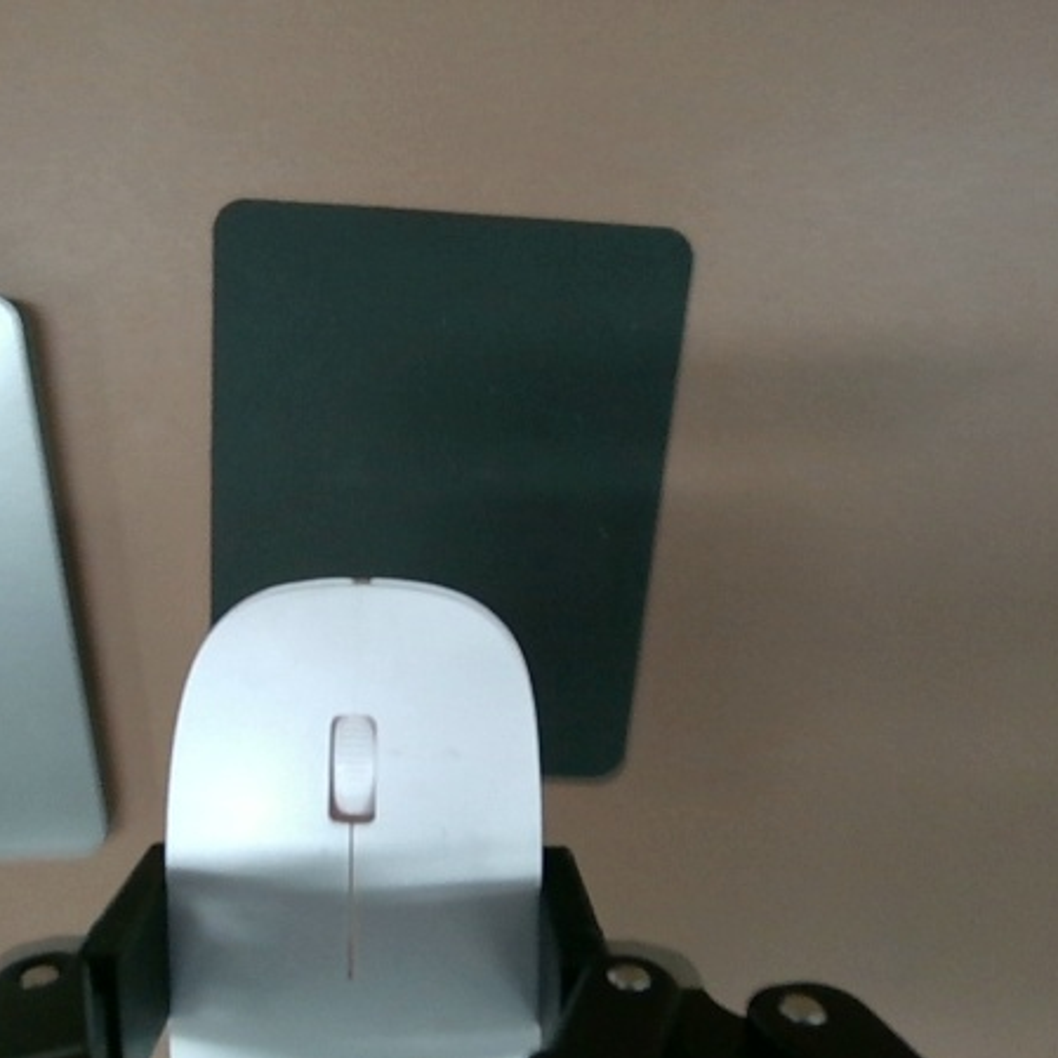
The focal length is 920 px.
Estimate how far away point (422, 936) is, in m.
0.13
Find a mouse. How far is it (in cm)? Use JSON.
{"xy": [356, 818], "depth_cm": 13.3}
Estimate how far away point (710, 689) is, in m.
0.36
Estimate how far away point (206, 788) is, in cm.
13.3
